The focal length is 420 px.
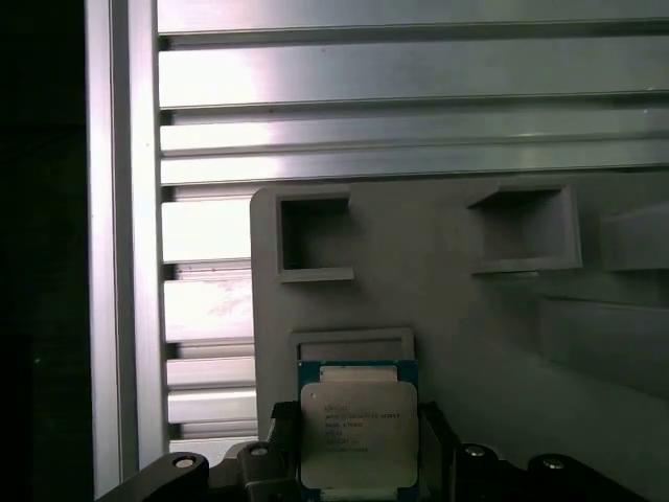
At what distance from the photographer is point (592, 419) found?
8.04 inches

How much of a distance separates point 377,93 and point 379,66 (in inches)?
0.58

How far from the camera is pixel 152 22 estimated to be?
0.709 feet

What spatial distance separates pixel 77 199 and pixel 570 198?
3.783 ft

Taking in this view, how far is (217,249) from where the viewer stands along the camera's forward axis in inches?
8.32

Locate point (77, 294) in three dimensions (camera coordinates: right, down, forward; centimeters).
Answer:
(-64.1, 9.9, 103.5)

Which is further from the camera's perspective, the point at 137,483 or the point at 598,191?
the point at 598,191

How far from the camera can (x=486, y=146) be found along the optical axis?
21.6 centimetres

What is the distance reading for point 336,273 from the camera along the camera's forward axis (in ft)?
0.546

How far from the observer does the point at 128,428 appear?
0.205m

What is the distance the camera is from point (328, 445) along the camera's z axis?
0.486ft

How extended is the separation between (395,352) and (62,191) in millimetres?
1132

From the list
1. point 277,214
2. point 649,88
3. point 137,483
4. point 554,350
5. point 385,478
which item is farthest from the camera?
point 649,88

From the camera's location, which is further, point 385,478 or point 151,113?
point 151,113

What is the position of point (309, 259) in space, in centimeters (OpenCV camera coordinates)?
(-1.1, 0.2, 20.6)

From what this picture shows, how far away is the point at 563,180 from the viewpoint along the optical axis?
170mm

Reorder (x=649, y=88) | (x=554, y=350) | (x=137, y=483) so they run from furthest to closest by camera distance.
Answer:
(x=649, y=88) > (x=554, y=350) > (x=137, y=483)

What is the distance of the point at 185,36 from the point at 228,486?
8.47 inches

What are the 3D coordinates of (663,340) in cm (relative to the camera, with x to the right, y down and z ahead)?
(10.7, 2.7, 13.2)

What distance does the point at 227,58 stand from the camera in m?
0.216

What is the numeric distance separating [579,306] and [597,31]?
154mm

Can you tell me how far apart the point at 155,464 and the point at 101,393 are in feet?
0.403

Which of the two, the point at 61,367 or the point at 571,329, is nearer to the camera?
the point at 571,329
